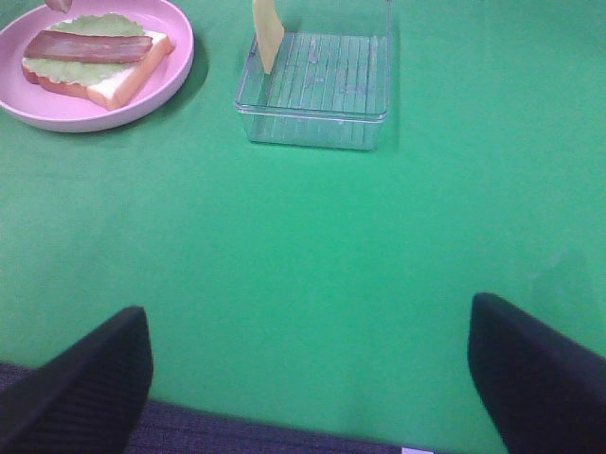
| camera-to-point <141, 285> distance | 37cm |
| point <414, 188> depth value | 41cm |
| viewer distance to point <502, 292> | 36cm |
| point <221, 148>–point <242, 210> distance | 8cm |
